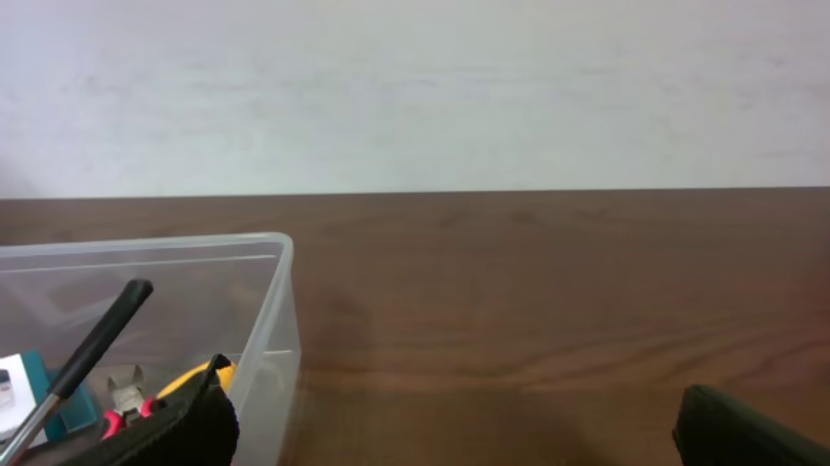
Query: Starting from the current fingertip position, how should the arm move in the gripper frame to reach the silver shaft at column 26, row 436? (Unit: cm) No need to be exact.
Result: 24 cm to the left, then 13 cm down, then 12 cm forward
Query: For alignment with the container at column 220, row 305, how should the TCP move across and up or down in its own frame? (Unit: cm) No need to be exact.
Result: 17 cm to the left, then 10 cm down
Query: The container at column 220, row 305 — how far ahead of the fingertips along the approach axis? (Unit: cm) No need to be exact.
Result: about 21 cm
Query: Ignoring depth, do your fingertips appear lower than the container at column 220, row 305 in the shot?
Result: yes
